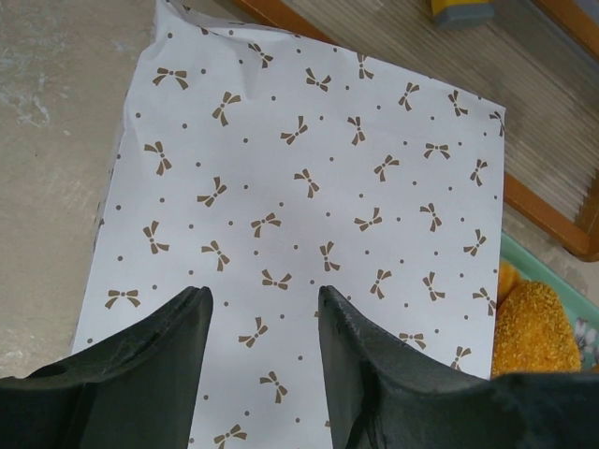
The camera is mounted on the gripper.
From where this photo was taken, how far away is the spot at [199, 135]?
212 millimetres
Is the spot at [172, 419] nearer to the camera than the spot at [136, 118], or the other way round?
the spot at [172, 419]
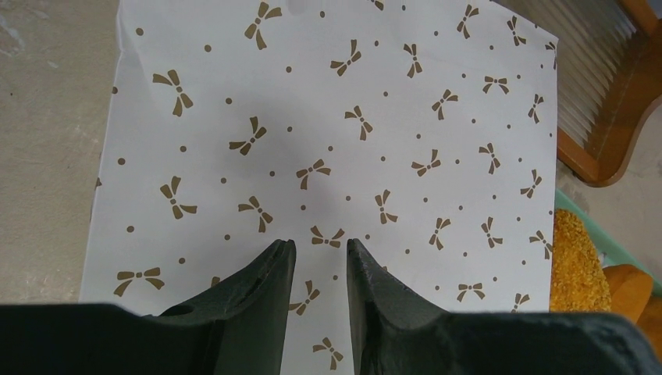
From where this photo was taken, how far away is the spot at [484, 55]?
190 millimetres
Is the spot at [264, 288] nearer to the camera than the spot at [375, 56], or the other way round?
the spot at [264, 288]
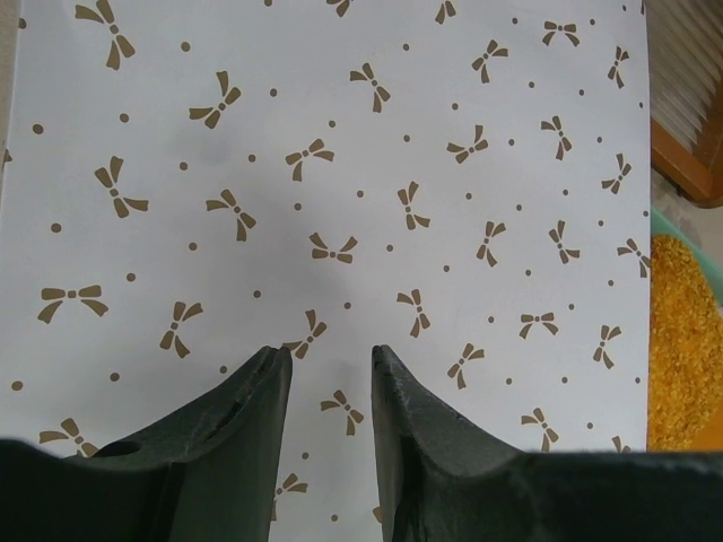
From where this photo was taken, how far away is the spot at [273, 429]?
118 millimetres
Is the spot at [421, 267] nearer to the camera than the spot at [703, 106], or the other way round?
the spot at [421, 267]
